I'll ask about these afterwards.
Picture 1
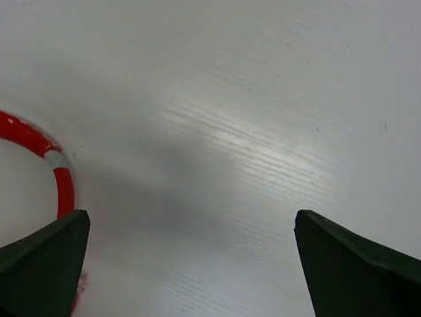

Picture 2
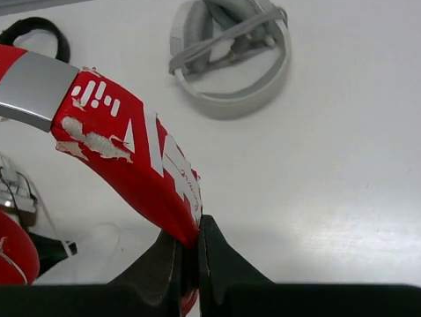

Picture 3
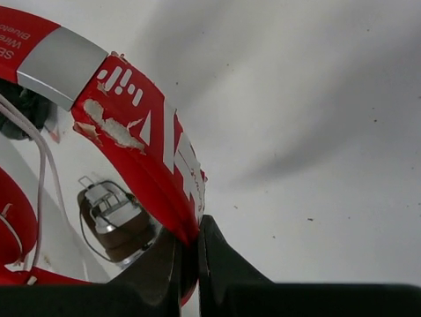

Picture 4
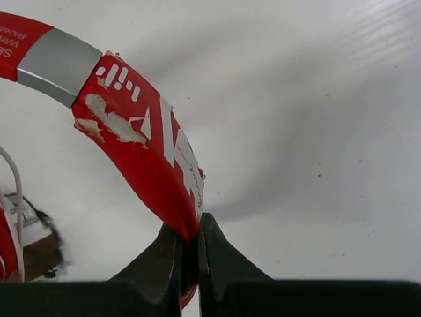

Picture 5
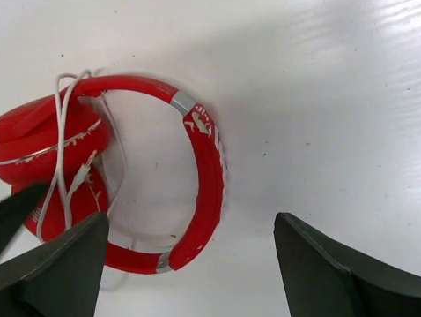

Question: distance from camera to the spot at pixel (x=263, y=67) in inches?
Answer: approximately 9.2 inches

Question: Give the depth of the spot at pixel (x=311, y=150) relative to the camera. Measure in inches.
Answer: approximately 9.5 inches

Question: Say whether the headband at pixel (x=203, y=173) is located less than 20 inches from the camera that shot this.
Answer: yes

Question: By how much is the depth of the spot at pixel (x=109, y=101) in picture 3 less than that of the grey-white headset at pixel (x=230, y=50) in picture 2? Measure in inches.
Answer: 17.8 inches

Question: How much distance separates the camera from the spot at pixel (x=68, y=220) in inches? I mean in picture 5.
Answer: approximately 10.0 inches

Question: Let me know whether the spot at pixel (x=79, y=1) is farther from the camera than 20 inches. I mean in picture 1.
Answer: no

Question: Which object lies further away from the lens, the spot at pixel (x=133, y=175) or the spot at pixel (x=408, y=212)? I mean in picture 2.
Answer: the spot at pixel (x=408, y=212)

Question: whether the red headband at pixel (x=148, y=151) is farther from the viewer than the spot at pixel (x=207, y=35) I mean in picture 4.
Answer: no

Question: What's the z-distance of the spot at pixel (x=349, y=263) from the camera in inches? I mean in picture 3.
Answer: approximately 12.2 inches

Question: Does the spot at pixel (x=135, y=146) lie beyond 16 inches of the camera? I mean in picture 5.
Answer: no

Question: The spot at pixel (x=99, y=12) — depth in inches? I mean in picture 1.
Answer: approximately 10.6 inches

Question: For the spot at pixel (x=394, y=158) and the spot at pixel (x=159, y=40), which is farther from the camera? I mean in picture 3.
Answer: the spot at pixel (x=159, y=40)

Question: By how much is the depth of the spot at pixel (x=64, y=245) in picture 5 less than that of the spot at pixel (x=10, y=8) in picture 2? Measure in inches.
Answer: 26.9 inches

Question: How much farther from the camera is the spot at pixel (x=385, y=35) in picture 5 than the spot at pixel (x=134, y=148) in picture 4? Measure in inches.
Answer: 4.5 inches

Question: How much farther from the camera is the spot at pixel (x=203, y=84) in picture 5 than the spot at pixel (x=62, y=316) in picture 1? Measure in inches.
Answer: 5.4 inches

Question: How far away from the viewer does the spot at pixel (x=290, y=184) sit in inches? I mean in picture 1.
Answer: approximately 11.3 inches

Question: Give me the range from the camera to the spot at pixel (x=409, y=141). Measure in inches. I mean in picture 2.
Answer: approximately 18.5 inches

